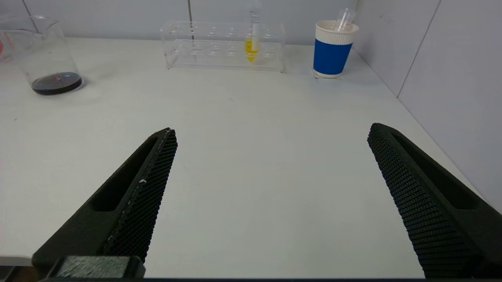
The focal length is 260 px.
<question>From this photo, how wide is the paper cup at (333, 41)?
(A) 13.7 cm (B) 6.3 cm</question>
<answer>(B)</answer>
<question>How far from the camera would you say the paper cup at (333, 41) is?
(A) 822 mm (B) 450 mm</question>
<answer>(B)</answer>
